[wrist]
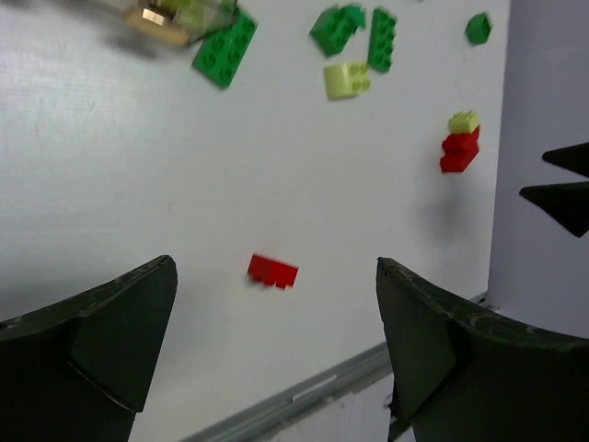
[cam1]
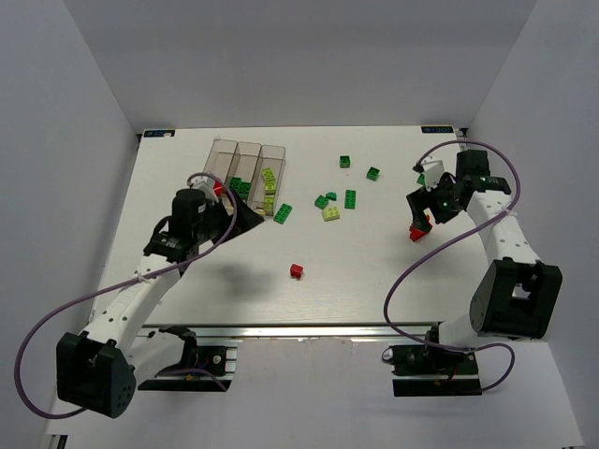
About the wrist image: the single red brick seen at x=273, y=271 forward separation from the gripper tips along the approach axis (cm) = 8.7
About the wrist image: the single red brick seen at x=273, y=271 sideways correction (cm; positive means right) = -0.7
